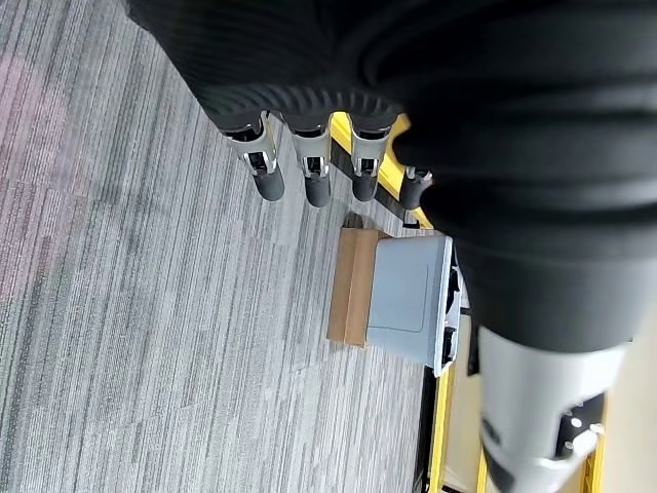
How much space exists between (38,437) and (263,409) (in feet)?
1.498

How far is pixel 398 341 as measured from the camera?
0.936 meters

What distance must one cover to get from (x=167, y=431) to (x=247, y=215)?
0.425 meters

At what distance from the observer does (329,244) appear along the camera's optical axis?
3.039ft

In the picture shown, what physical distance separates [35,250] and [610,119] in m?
0.519

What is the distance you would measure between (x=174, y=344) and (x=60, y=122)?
1.176 feet

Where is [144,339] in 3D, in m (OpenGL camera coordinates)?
(-0.304, -0.118, -0.512)

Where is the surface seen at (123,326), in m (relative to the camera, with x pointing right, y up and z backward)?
(-0.316, -0.091, -0.482)

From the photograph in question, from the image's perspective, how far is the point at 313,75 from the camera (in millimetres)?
71

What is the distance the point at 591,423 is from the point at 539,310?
1.45 inches

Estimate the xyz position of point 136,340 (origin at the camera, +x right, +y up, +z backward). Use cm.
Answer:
(-31.1, -11.8, -50.3)

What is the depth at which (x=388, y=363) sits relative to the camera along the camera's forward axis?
1.537 m

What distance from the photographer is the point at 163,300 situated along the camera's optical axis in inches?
20.81

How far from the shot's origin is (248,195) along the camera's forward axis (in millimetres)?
647

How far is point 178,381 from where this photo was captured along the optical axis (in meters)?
0.578

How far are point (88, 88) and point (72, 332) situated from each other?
1.026 feet

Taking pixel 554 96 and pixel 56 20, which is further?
pixel 56 20

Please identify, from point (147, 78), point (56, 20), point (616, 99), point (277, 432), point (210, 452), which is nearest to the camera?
point (616, 99)

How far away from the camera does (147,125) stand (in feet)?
1.519

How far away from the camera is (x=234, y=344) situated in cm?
68.2

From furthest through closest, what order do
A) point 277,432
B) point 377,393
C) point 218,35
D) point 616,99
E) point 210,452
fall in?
1. point 377,393
2. point 277,432
3. point 210,452
4. point 218,35
5. point 616,99

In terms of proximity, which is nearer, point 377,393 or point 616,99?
point 616,99

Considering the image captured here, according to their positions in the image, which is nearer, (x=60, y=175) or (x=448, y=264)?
(x=60, y=175)
